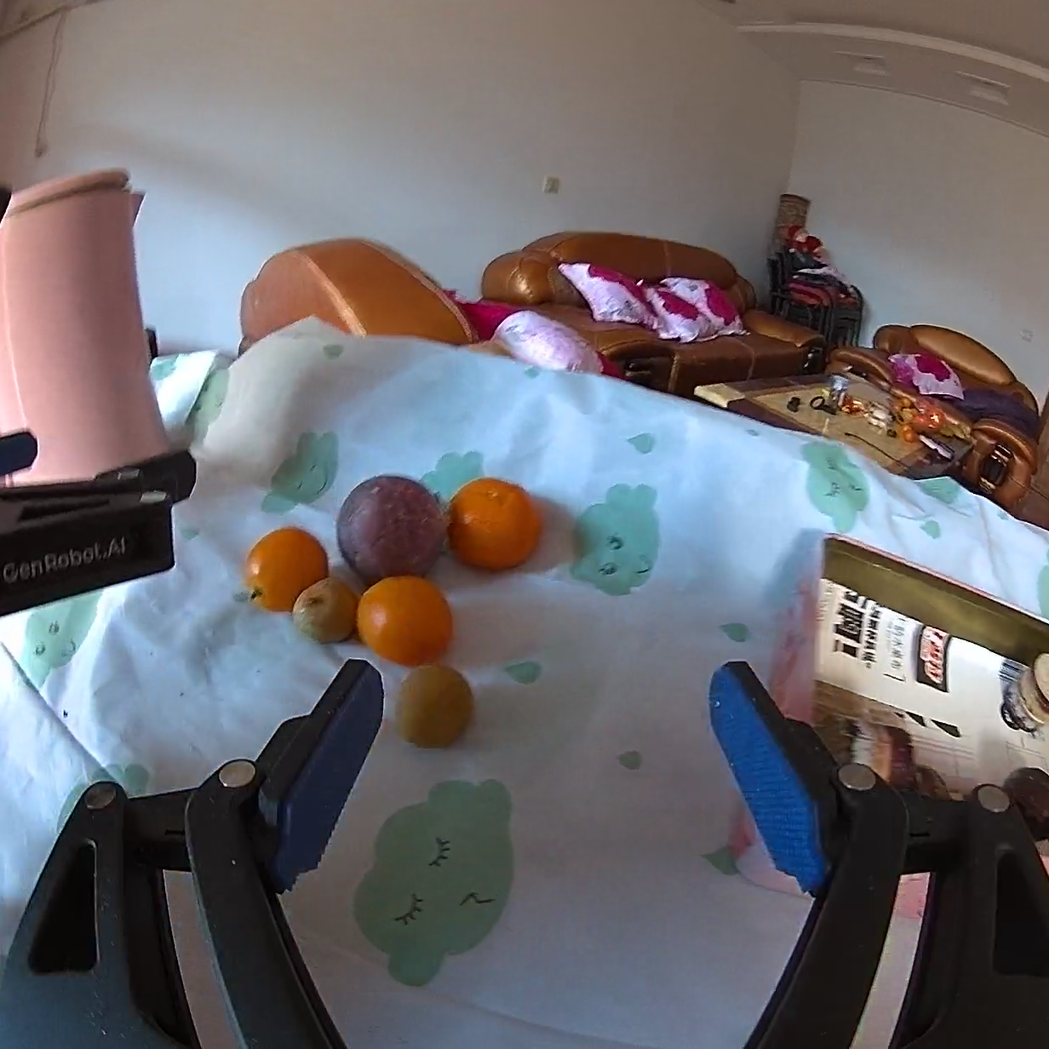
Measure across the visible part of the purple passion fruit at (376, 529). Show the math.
Actual size ≈ 4.9 cm
Edges: (336, 535), (445, 519)
Apparent size = √((445 − 336)² + (535 − 519)²) = 110 px
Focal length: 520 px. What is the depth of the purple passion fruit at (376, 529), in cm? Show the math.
Depth = focal length × actual size ÷ apparent size = 520 × 4.9 ÷ 110 = 23.2 cm
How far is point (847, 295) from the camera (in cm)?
325.5
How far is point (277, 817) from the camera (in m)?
0.060
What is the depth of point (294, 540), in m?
0.207
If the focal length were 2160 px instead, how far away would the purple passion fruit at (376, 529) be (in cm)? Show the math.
Depth = focal length × actual size ÷ apparent size = 2160 × 4.9 ÷ 110 = 96.2 cm
